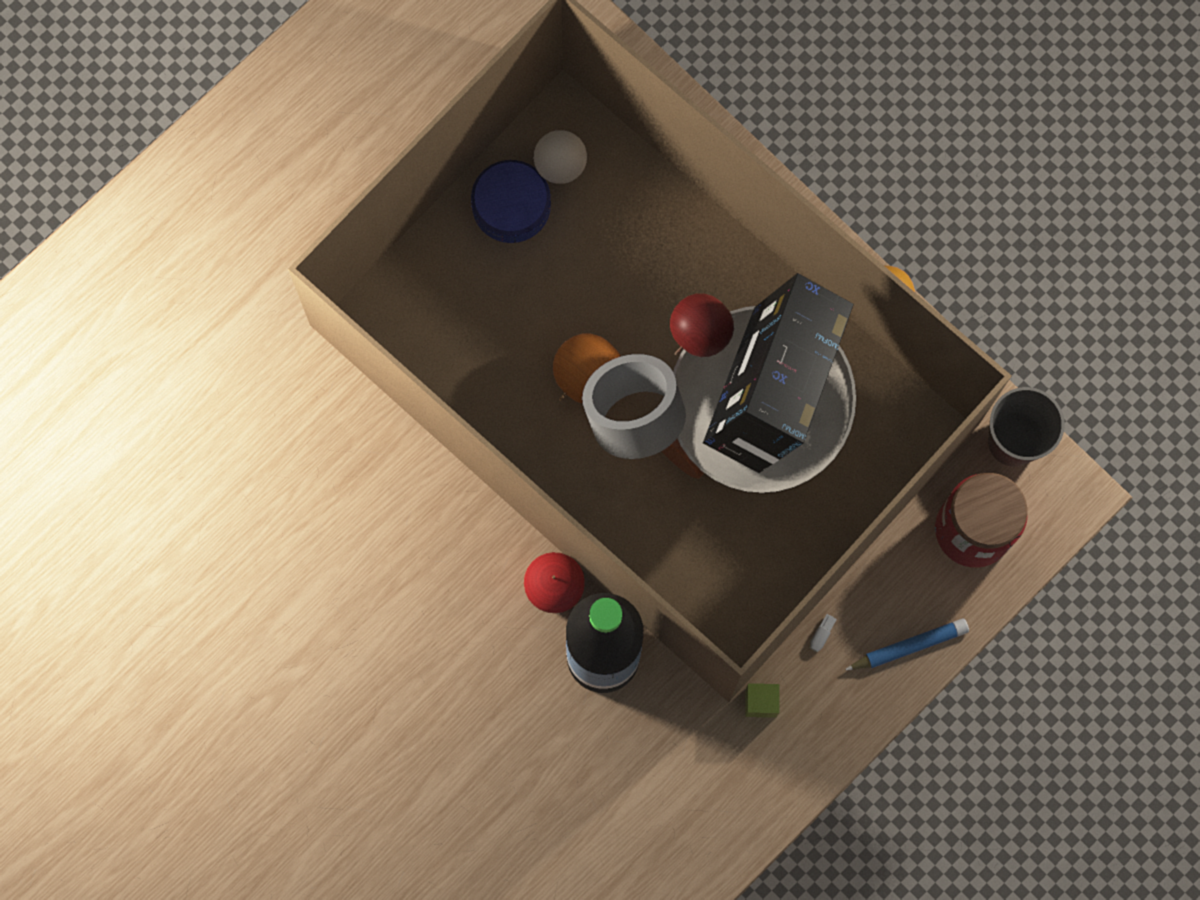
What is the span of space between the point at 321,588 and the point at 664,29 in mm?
1169

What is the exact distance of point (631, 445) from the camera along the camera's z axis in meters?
2.619

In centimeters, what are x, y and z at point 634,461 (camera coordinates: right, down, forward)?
(3.6, 1.2, 279.8)

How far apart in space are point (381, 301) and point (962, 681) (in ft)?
3.372

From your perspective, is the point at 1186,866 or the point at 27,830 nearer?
the point at 27,830

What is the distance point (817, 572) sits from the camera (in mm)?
2774

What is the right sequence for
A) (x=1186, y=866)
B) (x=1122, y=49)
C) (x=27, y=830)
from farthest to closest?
(x=1122, y=49) > (x=1186, y=866) > (x=27, y=830)

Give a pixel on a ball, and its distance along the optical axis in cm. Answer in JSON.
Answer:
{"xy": [560, 157], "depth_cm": 279.3}

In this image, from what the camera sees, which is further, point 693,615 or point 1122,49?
point 1122,49

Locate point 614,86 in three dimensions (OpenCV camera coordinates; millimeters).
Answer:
(15, -384, 2796)

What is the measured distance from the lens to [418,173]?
272.6 cm

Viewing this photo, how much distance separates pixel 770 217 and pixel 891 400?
23.9 centimetres

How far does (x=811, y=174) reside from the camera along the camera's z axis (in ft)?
11.706

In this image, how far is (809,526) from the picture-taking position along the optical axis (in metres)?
2.784

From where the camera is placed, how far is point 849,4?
3.619 metres

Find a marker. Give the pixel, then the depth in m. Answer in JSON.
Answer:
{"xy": [912, 645], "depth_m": 2.746}

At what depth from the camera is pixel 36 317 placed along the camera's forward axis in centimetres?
282.9

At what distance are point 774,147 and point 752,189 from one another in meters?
0.867

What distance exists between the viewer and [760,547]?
2.779 metres
